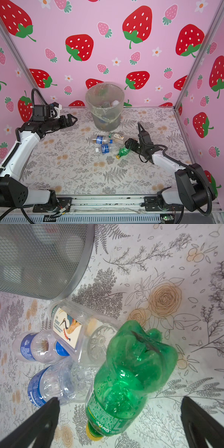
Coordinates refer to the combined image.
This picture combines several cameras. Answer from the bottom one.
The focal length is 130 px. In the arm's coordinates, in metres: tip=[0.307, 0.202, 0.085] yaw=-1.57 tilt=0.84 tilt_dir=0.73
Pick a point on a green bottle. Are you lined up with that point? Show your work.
Green bottle: at (130, 374)
Where the gripper would land if lowered straight down: (128, 399)
Gap right in the picture ≈ 0.006 m
Gap up in the picture ≈ 0.021 m
Picture right, in the arm's axes = (cos(yaw), sin(yaw)) = (cos(-1.57), sin(-1.57)) = (0.001, -1.000)
Picture up, in the arm's axes = (-sin(yaw), cos(yaw)) = (1.000, 0.001)
Move = gap right × picture right + gap up × picture up = 0.006 × (0.001, -1.000) + 0.021 × (1.000, 0.001) = (0.021, -0.006) m
Goal = tip + move = (0.307, 0.202) + (0.021, -0.006) = (0.328, 0.196) m
Distance to move = √(0.021² + (-0.006)²) = 0.022 m
Lined up (within 0.02 m)? 0.022 ≥ 0.02, so no
